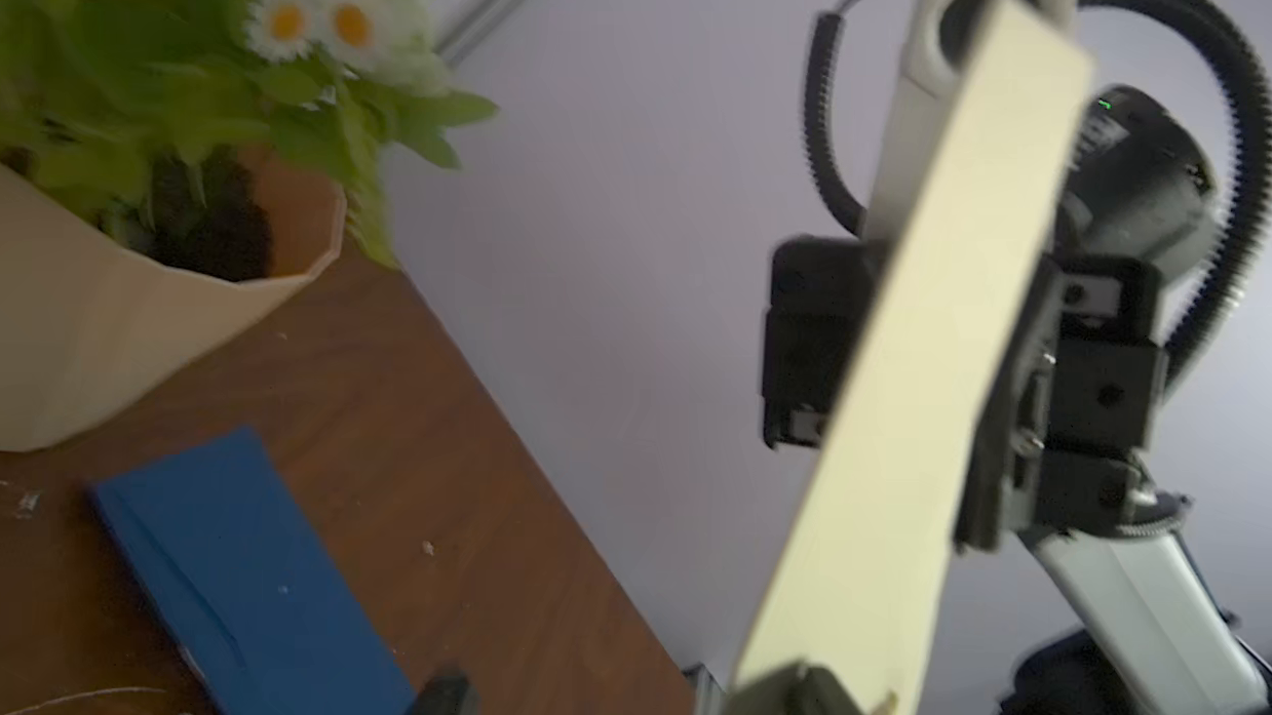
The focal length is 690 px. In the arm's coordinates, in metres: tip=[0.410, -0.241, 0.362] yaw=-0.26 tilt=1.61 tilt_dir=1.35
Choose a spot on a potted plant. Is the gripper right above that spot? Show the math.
Potted plant: pixel (41, 322)
Spot straight below the gripper: (625, 674)
Offset right in the picture ≈ -0.128 m
Offset up in the picture ≈ 0.186 m
Picture right, in the arm's axes = (cos(yaw), sin(yaw)) = (cos(-0.26), sin(-0.26)) = (0.966, -0.257)
Picture up, in the arm's axes = (-sin(yaw), cos(yaw)) = (0.257, 0.966)
Move = offset right × picture right + offset up × picture up = -0.128 × (0.966, -0.257) + 0.186 × (0.257, 0.966) = (-0.076, 0.213) m
New position = tip + move = (0.410, -0.241) + (-0.076, 0.213) = (0.334, -0.028) m
Distance to move = √((-0.076)² + 0.213²) = 0.226 m
Lined up (within 0.02 m)? 0.226 ≥ 0.02, so no
